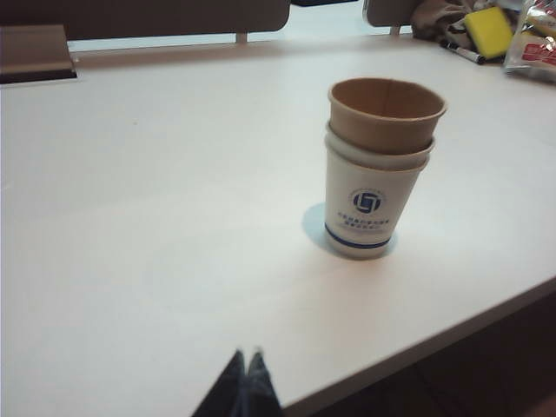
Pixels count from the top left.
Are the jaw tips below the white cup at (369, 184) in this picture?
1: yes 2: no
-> 1
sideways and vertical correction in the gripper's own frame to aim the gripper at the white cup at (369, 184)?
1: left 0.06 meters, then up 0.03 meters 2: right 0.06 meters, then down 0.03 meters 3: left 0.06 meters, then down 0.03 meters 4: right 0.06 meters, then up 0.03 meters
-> 2
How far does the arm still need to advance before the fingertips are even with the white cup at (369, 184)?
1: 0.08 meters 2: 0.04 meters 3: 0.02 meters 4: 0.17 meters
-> 4
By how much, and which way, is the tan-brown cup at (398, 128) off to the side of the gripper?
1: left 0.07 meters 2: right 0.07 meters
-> 2
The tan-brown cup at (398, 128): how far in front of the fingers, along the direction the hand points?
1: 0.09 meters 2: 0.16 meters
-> 2
